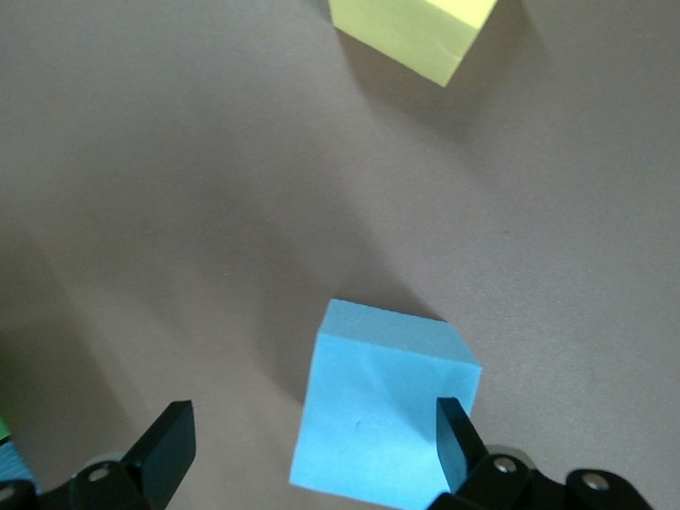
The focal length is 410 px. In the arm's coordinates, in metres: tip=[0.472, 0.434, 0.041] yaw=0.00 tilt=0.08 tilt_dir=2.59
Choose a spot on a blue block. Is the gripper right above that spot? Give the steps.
Blue block: at (379, 414)
Spot straight below the gripper: (315, 406)
Gap right in the picture ≈ 0.025 m
Gap up in the picture ≈ 0.003 m
Picture right, in the arm's axes = (cos(yaw), sin(yaw)) = (cos(0.00), sin(0.00)) = (1.000, 0.000)
Picture up, in the arm's axes = (-sin(yaw), cos(yaw)) = (0.000, 1.000)
Move = gap right · picture right + gap up · picture up = 0.025 · (1.000, 0.000) + 0.003 · (0.000, 1.000) = (0.025, 0.003) m
Goal = tip + move = (0.472, 0.434) + (0.025, 0.003) = (0.497, 0.437) m
Distance to move = √(0.025² + 0.003²) = 0.025 m
Lined up (within 0.02 m)? 0.025 ≥ 0.02, so no
